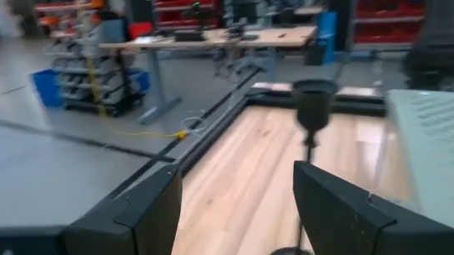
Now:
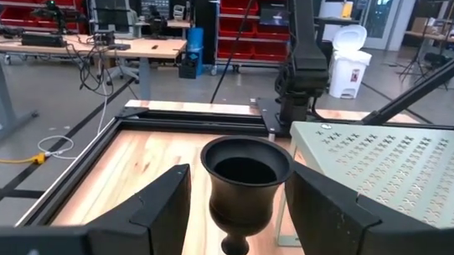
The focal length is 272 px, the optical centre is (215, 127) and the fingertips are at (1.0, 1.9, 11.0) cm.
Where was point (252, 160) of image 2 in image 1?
[320, 91]
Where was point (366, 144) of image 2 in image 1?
out of view
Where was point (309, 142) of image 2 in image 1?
[401, 108]
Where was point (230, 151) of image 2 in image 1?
[308, 86]
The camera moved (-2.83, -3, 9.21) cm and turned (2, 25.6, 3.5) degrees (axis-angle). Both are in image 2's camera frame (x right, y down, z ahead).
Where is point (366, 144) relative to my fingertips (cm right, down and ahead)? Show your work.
Match in image 1: out of view, so can't triangulate
Depth ≈ 22.1 cm
Right of the camera = (x − centre x) × depth / focal length = (366 − 215) × 22.1 / 272 = 12.3 cm
Down from the camera = (y − centre y) × depth / focal length = (144 − 127) × 22.1 / 272 = 1.4 cm
Offset = (right, down, depth) − fingertips = (12.3, 1.4, 22.1) − (1.0, 1.9, 11.0) = (11.3, -0.5, 11.1) cm
If I closed now, would that point be between the fingertips? no
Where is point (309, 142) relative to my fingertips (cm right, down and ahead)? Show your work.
Match in image 1: (401, 108)
Lens distortion: small
Corrected for the turn = (401, 108) rotated by (-2, -25.6, -3.5) degrees = (256, 114)
Shift in x = 256 − 309 = -53 px
Pixels from centre = 256 − 215 = 41 px
Depth = (focal length × move right − pixels from centre × move ahead) / shift = (272 × (-2.83) − 41 × 9.21) / (-53) = (-769.76 − 377.61) / (-53) = -1147.37 / (-53) = 21.6 cm
Right of the camera = (x − centre x) × depth / focal length = (309 − 215) × 21.6 / 272 = 7.5 cm
Down from the camera = (y − centre y) × depth / focal length = (142 − 127) × 21.6 / 272 = 1.2 cm
Offset = (right, down, depth) − fingertips = (7.5, 1.2, 21.6) − (1.0, 1.9, 11.0) = (6.5, -0.7, 10.6) cm
If I closed now, would that point be between the fingertips? no
